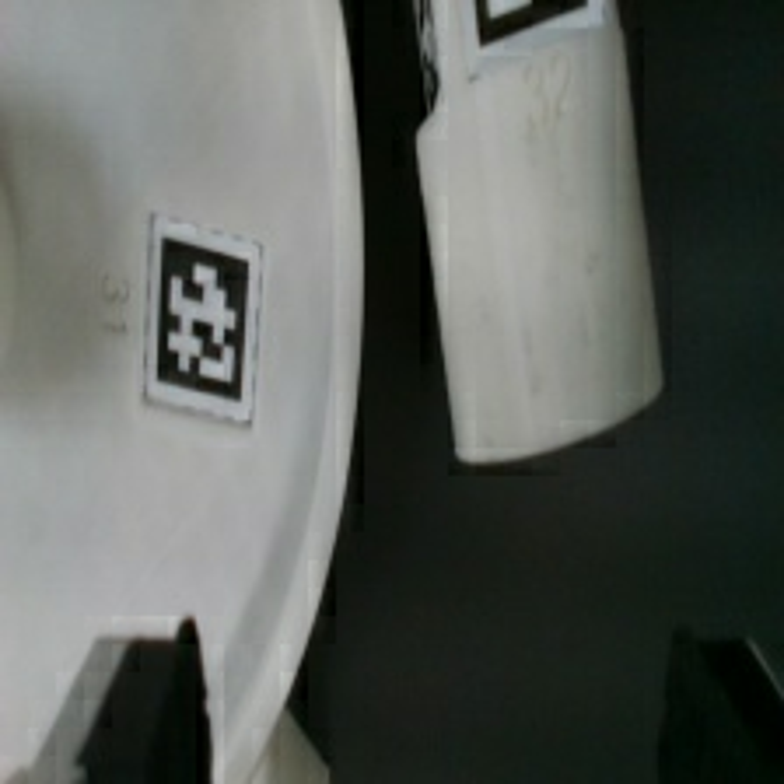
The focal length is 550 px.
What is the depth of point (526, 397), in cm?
9.8
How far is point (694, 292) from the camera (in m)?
0.14
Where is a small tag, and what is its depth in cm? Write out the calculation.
Location: (204, 288)
Endpoints: (147, 317), (255, 322)
Apparent span = √((255 − 147)² + (322 − 317)²) = 108 px
Real span ≈ 2.5 cm
Depth = focal length × real span ÷ apparent span = 550 × 2.5 ÷ 108 = 12.7 cm
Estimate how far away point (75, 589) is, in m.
0.14
